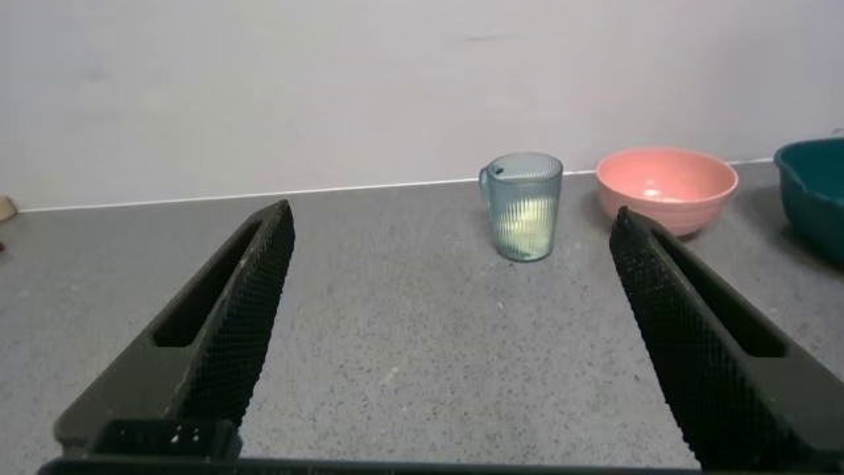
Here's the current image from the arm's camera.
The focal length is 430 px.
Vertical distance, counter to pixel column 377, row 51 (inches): 8.5
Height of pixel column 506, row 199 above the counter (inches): 3.5
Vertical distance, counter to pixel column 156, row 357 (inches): 10.5
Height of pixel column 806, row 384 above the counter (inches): 9.9
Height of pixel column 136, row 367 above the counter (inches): 10.5
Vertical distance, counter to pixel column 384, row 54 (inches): 8.3
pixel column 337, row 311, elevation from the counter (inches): 0.0
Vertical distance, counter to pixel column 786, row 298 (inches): 0.0
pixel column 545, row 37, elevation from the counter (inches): 8.1
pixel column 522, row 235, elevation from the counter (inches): 1.8
